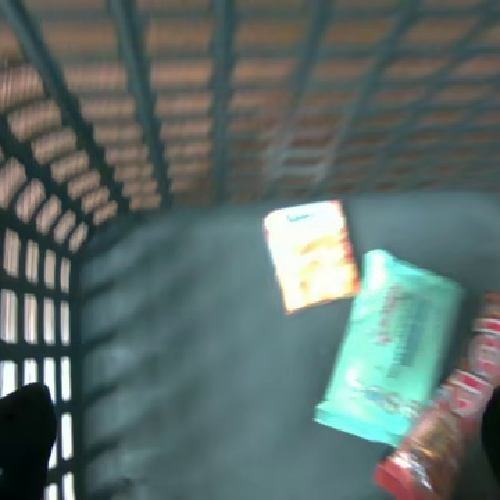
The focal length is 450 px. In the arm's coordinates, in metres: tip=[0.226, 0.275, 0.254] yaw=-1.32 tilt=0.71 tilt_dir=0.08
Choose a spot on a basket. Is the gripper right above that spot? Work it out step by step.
Basket: pixel (178, 382)
Going straight down, the gripper lands at: (214, 374)
Gap right in the image ≈ -0.025 m
Gap up in the image ≈ -0.005 m
Image right, in the arm's axes = (cos(yaw), sin(yaw)) = (cos(-1.32), sin(-1.32)) = (0.248, -0.969)
Image up, in the arm's axes = (-sin(yaw), cos(yaw)) = (0.969, 0.248)
Move = gap right × image right + gap up × image up = -0.025 × (0.248, -0.969) + (-0.005) × (0.969, 0.248) = (-0.011, 0.023) m
New position = tip + move = (0.226, 0.275) + (-0.011, 0.023) = (0.215, 0.298) m
Length of the move = √((-0.011)² + 0.023²) = 0.025 m
Lined up (within 0.02 m)? 0.025 ≥ 0.02, so no
